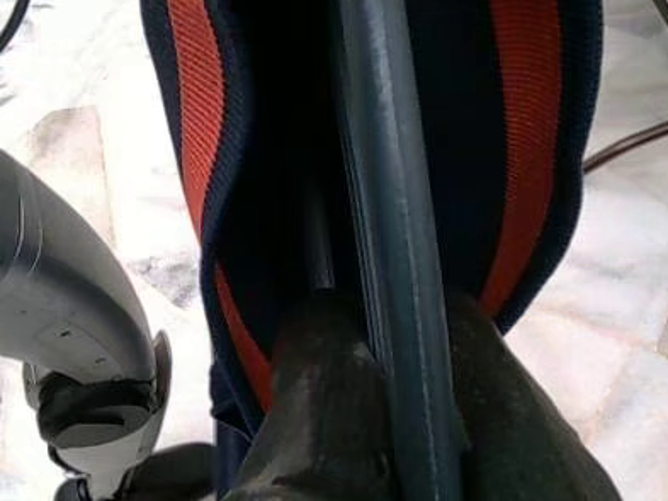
- range to pixel (651, 250) (m): 1.020
- viewer distance to pixel (250, 472) (m): 0.060
- nearest to cam (pixel (153, 350)|pixel (646, 250)): pixel (153, 350)
- nearest to cam (pixel (418, 360)|pixel (327, 315)): pixel (418, 360)
- straight-line distance pixel (418, 360) to pixel (327, 315) (m): 0.025
